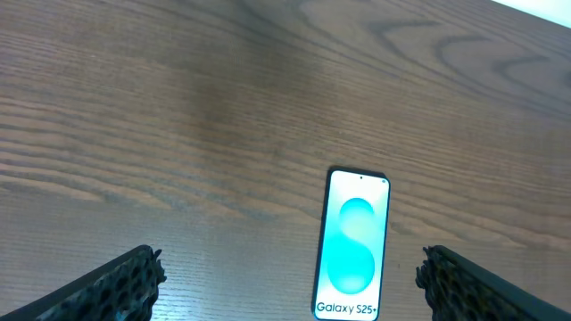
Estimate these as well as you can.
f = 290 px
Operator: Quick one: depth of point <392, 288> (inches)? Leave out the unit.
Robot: 12.8
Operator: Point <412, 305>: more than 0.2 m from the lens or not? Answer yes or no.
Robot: yes
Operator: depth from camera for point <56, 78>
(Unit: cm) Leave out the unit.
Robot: 26.5
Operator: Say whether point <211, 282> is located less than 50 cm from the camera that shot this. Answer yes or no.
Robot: yes
